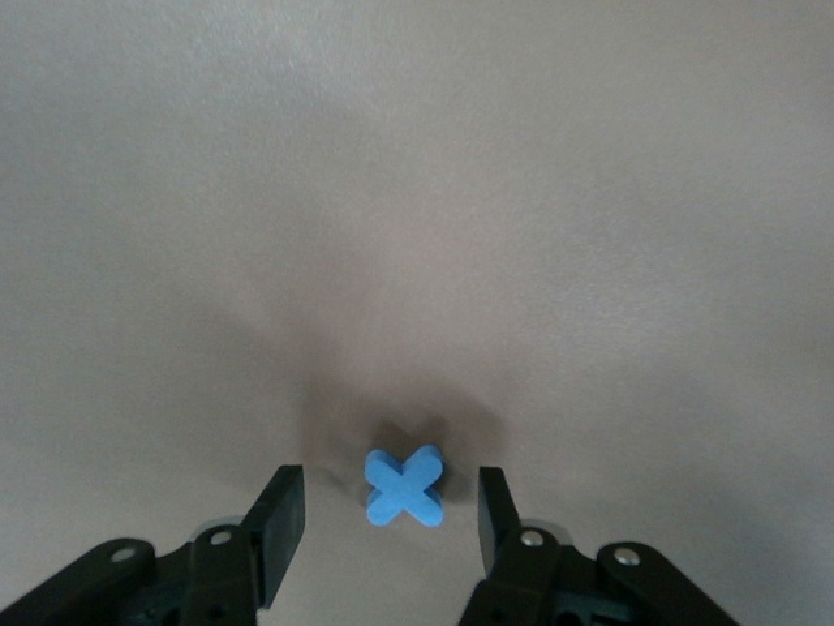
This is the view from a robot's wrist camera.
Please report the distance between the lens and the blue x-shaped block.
6.1 inches

